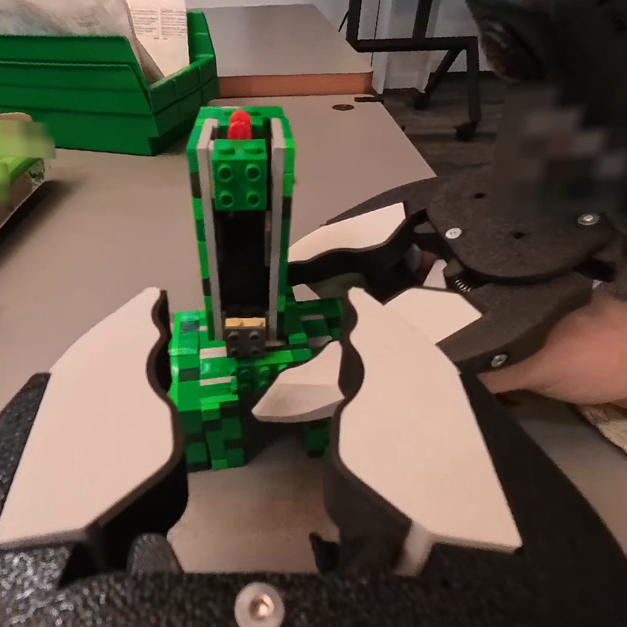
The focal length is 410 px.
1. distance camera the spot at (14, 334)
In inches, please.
10.0 in
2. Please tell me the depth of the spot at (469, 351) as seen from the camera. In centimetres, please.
14.5 cm
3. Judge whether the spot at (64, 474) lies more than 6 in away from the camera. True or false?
False
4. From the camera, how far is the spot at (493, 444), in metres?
0.081 m
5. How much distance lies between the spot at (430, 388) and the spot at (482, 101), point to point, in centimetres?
376.5 cm
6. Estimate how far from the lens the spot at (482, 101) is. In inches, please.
130.1 in
